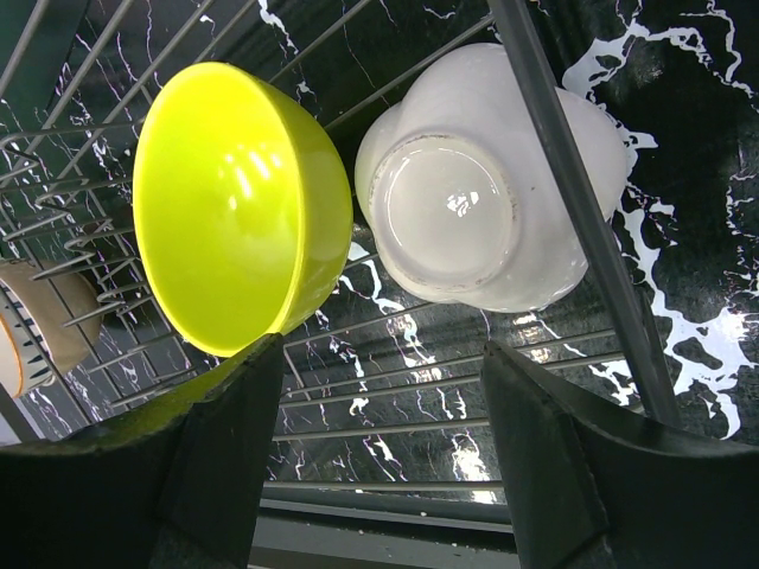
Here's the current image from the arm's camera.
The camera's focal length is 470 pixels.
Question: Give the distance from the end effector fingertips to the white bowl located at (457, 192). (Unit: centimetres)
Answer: About 5.5 cm straight-line.

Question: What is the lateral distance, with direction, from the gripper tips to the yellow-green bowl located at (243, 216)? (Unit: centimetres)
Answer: 6.3 cm to the left, more or less.

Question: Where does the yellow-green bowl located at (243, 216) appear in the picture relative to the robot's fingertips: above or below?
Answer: In the picture, the yellow-green bowl located at (243, 216) is above the robot's fingertips.

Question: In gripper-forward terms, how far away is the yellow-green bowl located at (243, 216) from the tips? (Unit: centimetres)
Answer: About 8.4 cm.

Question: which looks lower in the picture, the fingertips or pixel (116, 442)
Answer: In the picture, pixel (116, 442) appears lower than the fingertips.

